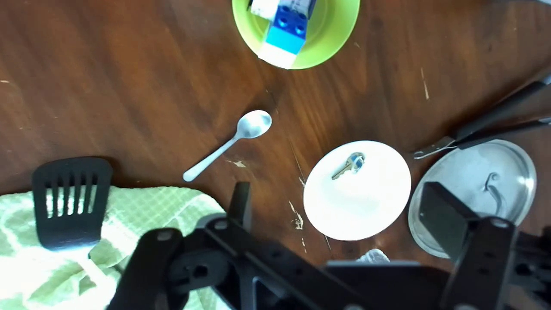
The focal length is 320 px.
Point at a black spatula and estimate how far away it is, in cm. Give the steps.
Pixel: (71, 230)
Opposite edges: (36, 221), (102, 221)
Size in the image = 102 - 36 = 66 px
Actual size: about 6.9 cm
Distance = focal length * actual size / size in the image = 320 * 6.9 / 66 = 33.5 cm
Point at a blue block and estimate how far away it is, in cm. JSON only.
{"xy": [291, 20], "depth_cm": 27.8}
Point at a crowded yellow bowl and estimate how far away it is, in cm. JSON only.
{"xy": [333, 39], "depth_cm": 32.2}
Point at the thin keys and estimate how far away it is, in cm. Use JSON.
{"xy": [353, 163], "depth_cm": 39.6}
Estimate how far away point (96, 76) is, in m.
0.34
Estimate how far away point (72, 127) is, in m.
0.35
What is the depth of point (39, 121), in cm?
34.4
